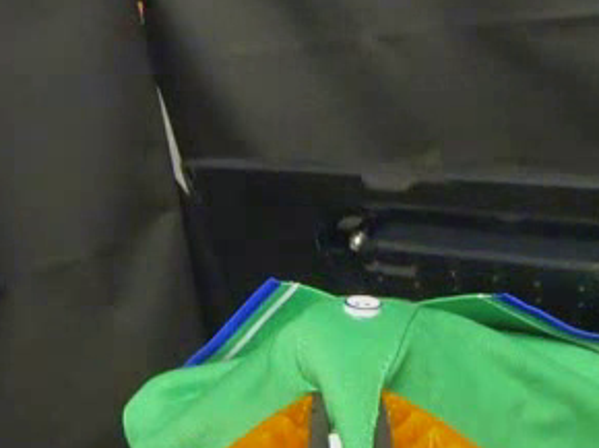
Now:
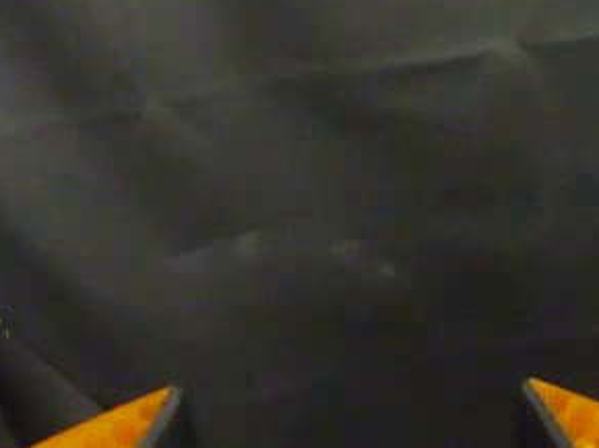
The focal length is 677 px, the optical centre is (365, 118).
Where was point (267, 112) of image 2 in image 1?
[458, 50]
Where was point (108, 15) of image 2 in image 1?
out of view
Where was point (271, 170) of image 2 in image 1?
[458, 97]
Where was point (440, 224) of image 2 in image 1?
[589, 153]
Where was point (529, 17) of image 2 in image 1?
out of view
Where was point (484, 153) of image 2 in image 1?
out of view
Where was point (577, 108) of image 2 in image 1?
out of view
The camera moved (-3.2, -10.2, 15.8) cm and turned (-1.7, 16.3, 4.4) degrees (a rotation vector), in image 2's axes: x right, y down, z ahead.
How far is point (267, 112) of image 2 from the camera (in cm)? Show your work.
In image 1: (458, 50)
Lens distortion: too large to triangulate
Depth ≈ 58.2 cm
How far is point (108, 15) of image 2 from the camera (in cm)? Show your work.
In image 1: out of view, so can't triangulate
Depth ≈ 53.1 cm
